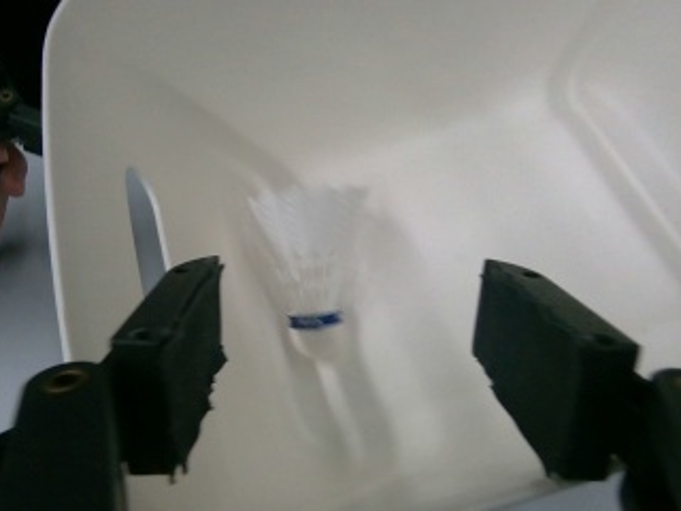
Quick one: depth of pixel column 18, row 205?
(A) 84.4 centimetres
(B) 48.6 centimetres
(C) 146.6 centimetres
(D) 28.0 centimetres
D
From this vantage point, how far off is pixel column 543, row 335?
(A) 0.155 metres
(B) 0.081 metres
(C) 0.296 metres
B
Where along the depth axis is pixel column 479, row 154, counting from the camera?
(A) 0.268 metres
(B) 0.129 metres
A
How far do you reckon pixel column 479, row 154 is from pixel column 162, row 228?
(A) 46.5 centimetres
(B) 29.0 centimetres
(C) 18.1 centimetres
C
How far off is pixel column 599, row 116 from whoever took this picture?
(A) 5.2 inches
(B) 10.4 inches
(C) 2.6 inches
B
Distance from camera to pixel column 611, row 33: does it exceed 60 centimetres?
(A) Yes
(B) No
B
